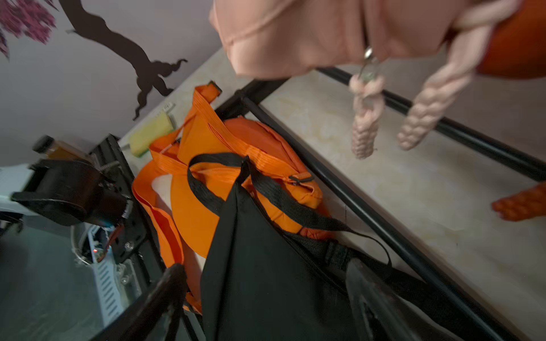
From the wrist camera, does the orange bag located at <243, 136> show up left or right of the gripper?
Left
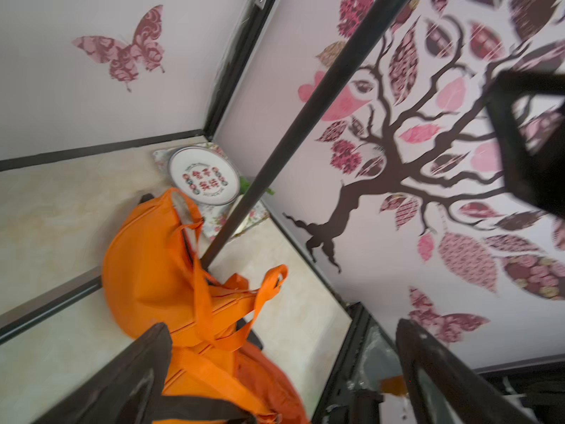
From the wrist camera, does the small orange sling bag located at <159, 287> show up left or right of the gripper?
Left
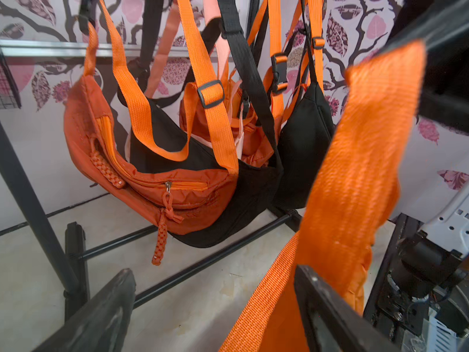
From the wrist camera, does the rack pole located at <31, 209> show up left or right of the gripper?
Left
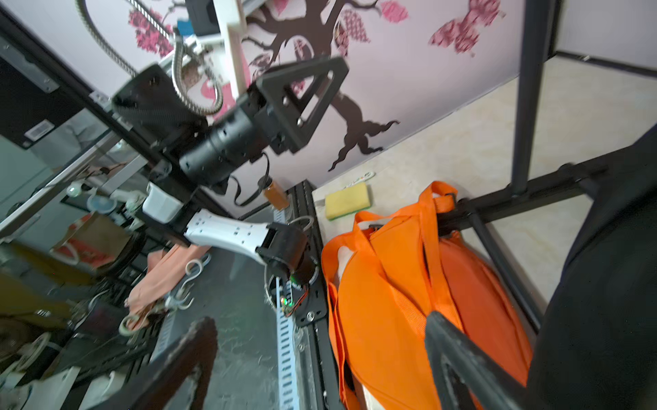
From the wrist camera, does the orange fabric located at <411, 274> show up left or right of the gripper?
Right
